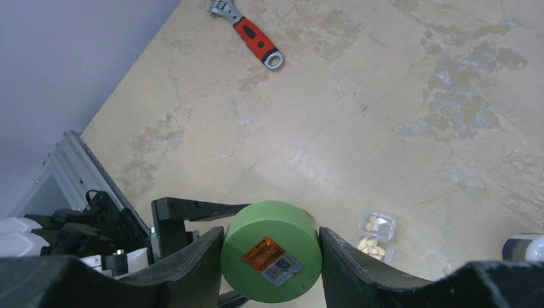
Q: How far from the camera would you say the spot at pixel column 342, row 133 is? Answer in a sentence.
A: That's 40.0cm.
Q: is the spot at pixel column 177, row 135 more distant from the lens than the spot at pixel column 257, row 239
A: Yes.
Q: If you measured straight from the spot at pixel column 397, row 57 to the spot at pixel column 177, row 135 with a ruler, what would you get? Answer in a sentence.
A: I'd say 38.7cm.
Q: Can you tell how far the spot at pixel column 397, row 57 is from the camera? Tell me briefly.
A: Estimated at 39.8cm.
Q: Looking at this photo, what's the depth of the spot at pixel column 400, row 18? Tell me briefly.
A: About 41.0cm from the camera.
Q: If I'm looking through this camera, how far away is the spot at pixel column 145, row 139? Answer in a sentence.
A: It's roughly 53.7cm from the lens.
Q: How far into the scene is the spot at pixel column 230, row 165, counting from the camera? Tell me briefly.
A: Roughly 45.4cm from the viewpoint.
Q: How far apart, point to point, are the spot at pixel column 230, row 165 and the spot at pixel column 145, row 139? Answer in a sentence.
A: My estimate is 20.4cm.
